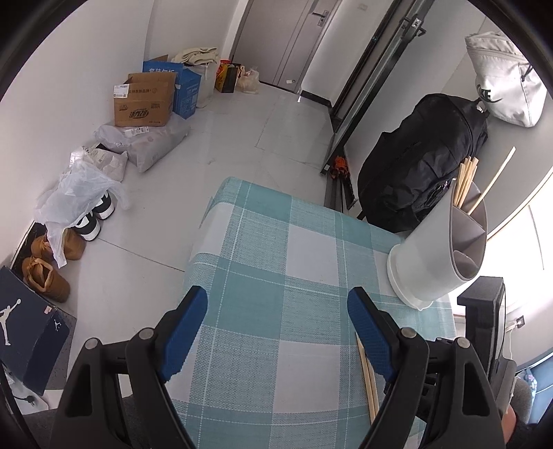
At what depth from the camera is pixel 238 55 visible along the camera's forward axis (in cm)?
164.9

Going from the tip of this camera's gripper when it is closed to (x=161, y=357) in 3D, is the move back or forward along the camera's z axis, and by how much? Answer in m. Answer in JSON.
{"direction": "back", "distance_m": 0.072}

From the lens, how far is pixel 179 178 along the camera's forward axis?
2.599 feet

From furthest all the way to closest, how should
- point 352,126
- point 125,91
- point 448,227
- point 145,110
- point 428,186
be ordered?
point 352,126 > point 145,110 > point 125,91 > point 428,186 > point 448,227

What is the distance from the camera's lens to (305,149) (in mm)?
1229

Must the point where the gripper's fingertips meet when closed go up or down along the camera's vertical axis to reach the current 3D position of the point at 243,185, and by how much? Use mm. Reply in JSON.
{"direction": "up", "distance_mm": 103}

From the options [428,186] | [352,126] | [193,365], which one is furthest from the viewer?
[352,126]

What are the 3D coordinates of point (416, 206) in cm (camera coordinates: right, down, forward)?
(35.1, -7.4, 44.7)

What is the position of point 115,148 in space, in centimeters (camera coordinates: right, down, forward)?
(-69.3, -37.8, 67.0)

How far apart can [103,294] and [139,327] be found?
0.157 metres

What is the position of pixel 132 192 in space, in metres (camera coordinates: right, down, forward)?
(-0.554, -0.166, 0.673)

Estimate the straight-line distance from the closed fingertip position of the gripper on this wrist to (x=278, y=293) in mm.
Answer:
86

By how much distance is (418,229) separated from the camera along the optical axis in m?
0.242

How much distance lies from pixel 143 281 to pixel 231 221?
18.86 inches

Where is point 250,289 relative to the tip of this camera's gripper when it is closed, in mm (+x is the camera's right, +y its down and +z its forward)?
(-25, 18, 74)

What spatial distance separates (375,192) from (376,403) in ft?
1.692

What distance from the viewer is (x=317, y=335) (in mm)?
200

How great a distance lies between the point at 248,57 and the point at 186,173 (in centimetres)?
185.9

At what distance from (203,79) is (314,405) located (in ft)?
4.744

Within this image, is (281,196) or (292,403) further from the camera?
(281,196)

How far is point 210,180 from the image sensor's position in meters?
0.844

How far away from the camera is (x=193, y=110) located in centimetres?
106.6

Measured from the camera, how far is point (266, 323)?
0.628 ft

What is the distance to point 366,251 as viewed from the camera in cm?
29.6

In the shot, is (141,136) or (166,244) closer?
(166,244)

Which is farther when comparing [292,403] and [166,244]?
[166,244]

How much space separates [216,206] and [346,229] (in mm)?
187
